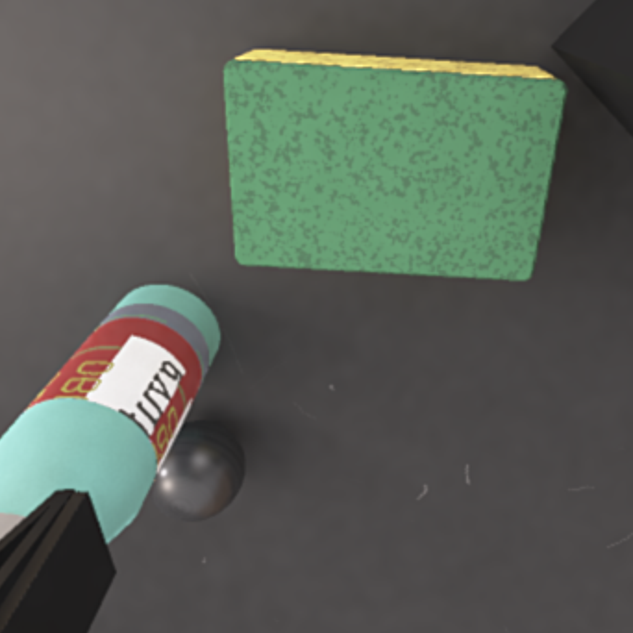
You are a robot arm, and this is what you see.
How far is the bottle at <93, 426> from where the picture was taken? Reply in plain English. About 16.9 cm from the camera.
How far does the camera sit from the ball at <198, 472>? Reply in plain English. The depth is 23.7 cm.
Depth reading at the point at <493, 6>? Reply in plain English. The point at <493, 6> sits about 17.1 cm away.
I need to know if the point at <391, 617> is closer than 50 cm to the camera. Yes or no? yes
how about the point at <24, 304>, is it farther than 10 cm from the camera
Yes or no? yes
At what distance from the camera does the point at <154, 537> appear? Reply in plain English. I'd say 31.0 cm.
